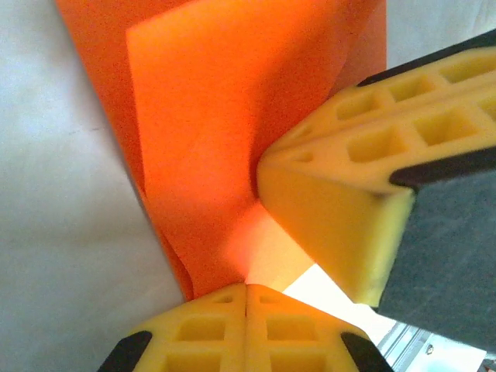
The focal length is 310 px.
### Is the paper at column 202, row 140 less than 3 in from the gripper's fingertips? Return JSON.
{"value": true}

